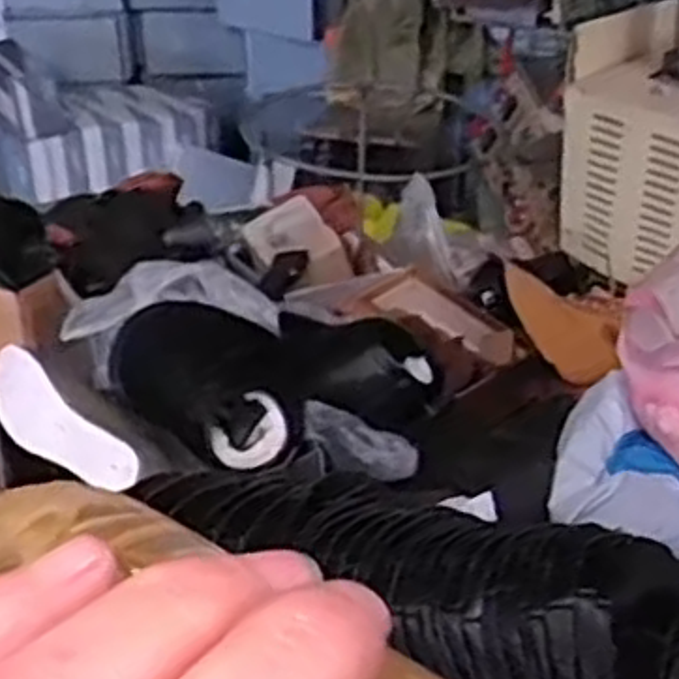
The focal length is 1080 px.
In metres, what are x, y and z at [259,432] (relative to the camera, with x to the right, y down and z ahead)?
(-0.084, 0.100, 1.169)

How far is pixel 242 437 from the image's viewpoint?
1.130 m

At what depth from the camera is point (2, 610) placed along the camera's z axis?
144 mm

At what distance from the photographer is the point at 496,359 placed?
1497 millimetres

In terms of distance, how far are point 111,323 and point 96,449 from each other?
0.288 meters

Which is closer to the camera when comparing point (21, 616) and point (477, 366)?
point (21, 616)

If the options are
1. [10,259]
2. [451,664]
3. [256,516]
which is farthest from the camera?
[10,259]

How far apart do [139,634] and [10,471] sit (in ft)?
3.559

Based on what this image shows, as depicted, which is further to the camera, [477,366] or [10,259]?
[10,259]

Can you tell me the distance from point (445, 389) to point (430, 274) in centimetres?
36.5

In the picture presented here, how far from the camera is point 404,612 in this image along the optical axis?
0.932 meters

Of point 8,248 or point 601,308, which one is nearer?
point 601,308

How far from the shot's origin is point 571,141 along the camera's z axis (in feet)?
4.835

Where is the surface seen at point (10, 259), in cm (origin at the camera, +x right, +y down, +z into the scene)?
(-64.2, -15.1, 227.0)

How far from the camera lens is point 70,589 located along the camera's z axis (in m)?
0.150

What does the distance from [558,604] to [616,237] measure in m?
0.730

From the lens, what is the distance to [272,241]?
1521mm

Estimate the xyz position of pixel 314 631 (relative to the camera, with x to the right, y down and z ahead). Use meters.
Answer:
(-0.003, 0.033, 0.120)

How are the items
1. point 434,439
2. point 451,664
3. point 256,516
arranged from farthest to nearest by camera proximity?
1. point 434,439
2. point 256,516
3. point 451,664

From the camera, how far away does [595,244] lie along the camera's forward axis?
1519 millimetres

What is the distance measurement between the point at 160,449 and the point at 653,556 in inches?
19.77

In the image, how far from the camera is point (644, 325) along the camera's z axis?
3.353 feet

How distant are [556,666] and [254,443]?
411 mm
